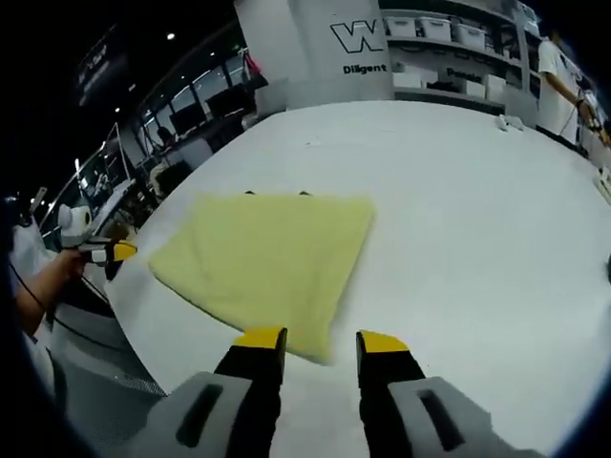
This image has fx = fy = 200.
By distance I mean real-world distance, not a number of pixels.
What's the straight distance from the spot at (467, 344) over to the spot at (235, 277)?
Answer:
273 mm
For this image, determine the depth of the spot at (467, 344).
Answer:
126 mm
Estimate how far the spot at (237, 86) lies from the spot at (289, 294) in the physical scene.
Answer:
3508 mm
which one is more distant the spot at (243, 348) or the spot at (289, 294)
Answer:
the spot at (289, 294)
